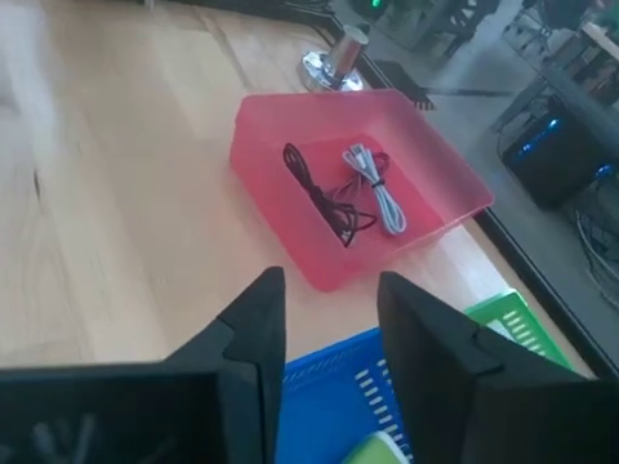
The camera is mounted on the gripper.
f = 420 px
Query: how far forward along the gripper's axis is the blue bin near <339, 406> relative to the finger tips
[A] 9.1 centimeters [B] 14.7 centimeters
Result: [B]
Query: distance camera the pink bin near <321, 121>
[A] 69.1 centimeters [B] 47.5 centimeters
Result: [B]
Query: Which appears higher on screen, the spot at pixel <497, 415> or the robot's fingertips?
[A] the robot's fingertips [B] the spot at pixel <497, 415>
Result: [A]
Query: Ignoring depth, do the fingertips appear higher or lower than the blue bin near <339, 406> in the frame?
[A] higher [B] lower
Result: [A]
